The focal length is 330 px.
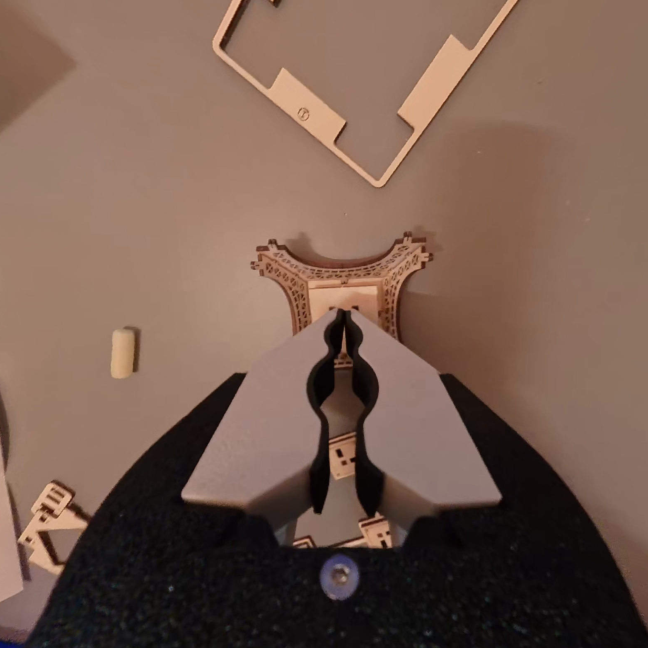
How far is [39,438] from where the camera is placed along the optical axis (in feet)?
0.677

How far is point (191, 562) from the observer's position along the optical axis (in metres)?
0.050

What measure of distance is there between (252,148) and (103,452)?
192 millimetres

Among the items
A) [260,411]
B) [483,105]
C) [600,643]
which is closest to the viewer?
[600,643]

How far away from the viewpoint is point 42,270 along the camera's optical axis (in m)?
0.183

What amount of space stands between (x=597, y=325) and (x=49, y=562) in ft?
1.189

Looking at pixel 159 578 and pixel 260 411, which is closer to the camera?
pixel 159 578

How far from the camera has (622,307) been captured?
15.5 centimetres

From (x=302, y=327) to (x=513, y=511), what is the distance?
0.120 metres

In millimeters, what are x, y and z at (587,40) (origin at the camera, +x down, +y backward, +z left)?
(-112, -137, -106)

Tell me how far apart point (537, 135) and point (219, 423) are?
0.171m

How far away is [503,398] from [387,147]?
0.450 feet

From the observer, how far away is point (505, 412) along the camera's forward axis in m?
0.172

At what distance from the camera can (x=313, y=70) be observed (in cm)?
15.1

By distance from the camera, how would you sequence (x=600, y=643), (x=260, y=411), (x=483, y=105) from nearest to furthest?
(x=600, y=643), (x=260, y=411), (x=483, y=105)

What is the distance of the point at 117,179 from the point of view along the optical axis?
0.557 feet

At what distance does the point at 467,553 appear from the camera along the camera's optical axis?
0.170 feet

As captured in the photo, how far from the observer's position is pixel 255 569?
0.159 feet

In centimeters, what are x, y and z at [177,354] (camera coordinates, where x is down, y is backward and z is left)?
(1.8, -18.6, 7.9)

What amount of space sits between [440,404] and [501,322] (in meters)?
0.101

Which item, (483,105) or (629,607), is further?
(483,105)

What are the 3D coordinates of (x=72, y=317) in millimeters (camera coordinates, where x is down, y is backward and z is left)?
(-2, -187, 133)

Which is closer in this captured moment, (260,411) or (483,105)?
(260,411)
